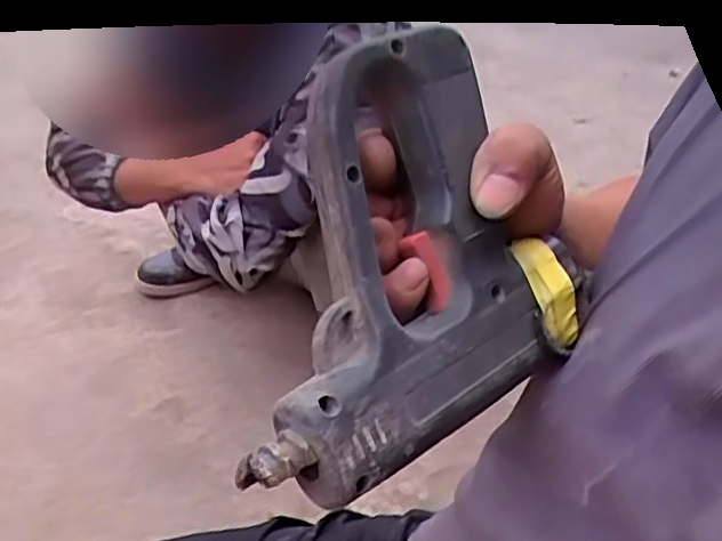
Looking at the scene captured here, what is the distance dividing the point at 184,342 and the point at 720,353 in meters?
1.038

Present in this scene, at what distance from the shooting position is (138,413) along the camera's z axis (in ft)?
3.629

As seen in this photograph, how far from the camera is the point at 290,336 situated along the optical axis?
1.245 metres

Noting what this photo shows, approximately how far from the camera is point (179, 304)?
1269 mm

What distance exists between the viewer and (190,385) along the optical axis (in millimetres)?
1146

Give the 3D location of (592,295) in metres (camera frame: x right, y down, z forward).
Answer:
(0.111, 0.012, 0.348)

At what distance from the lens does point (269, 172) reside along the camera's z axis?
778 mm

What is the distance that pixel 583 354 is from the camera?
32.4 cm

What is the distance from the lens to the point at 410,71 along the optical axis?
1.012 ft

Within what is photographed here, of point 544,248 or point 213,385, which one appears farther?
point 213,385

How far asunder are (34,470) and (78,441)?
0.070 m

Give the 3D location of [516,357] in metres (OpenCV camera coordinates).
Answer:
(0.068, 0.038, 0.317)

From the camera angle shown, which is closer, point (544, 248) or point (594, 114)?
point (544, 248)

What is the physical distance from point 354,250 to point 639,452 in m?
0.137

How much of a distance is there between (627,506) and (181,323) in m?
1.040

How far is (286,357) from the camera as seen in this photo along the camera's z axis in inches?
47.74

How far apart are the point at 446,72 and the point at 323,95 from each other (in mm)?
59

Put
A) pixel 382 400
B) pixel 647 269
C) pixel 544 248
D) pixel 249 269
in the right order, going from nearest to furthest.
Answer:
pixel 382 400
pixel 647 269
pixel 544 248
pixel 249 269

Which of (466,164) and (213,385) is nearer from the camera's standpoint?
(466,164)

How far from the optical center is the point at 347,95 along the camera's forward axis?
0.296m

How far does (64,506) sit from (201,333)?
1.118ft

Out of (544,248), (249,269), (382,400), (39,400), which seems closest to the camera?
(382,400)

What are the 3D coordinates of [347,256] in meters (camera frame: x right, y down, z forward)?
(-0.005, -0.006, 0.286)
